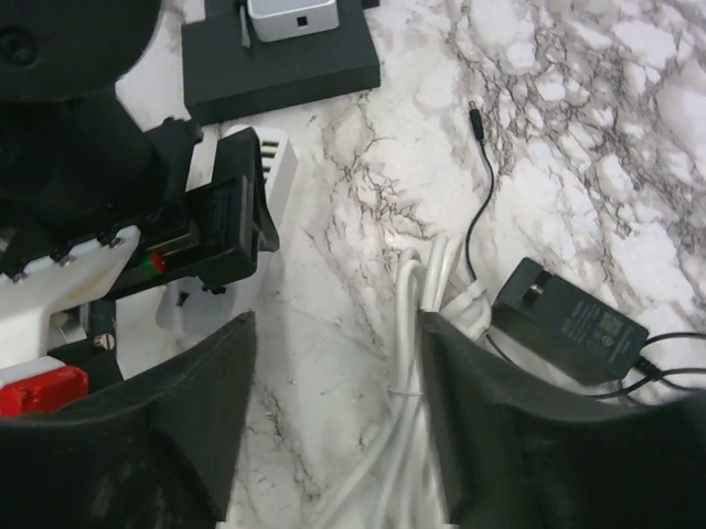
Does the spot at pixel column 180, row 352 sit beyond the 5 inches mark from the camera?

yep

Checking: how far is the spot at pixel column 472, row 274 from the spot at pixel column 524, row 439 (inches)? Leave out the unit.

10

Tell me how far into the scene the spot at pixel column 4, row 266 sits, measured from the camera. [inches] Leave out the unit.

6

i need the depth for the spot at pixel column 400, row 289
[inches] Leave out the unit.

11

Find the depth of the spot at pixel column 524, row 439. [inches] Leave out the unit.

2

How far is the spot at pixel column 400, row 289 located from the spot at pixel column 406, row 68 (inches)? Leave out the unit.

8

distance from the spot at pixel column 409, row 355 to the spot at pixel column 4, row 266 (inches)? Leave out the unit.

8

